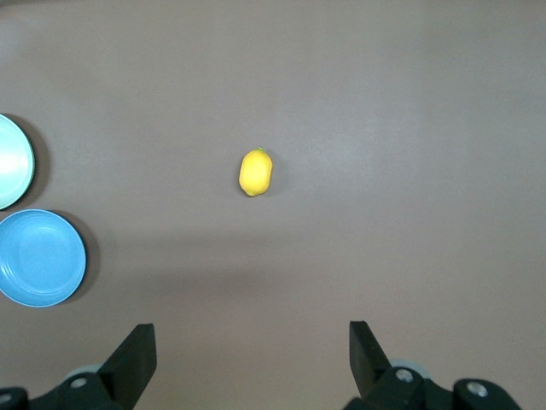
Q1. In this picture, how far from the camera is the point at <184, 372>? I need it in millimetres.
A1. approximately 684 mm

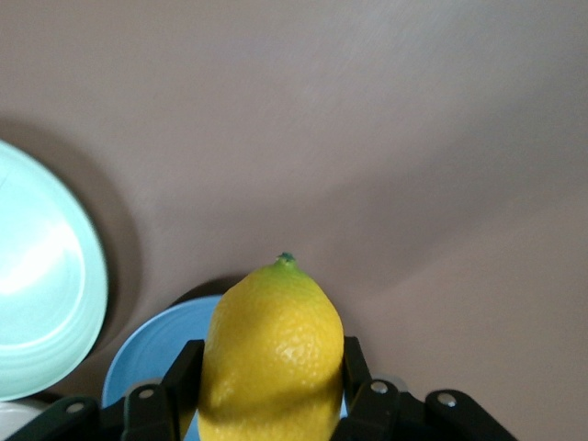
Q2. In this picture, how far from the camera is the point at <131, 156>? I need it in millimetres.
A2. approximately 244 mm

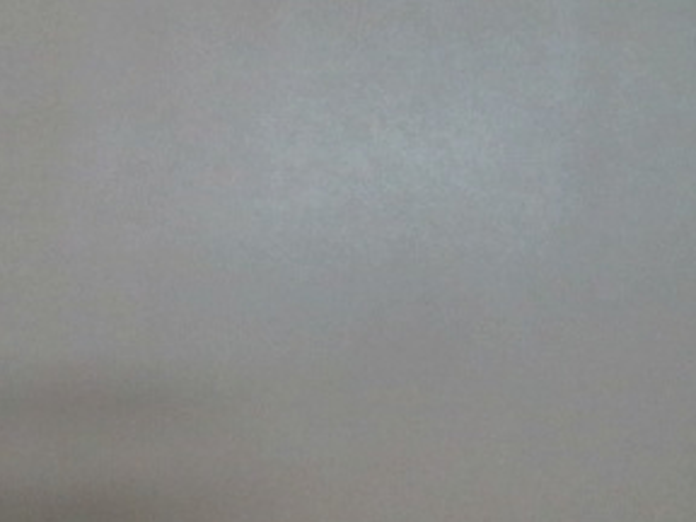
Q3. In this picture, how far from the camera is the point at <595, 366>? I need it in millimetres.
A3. approximately 649 mm

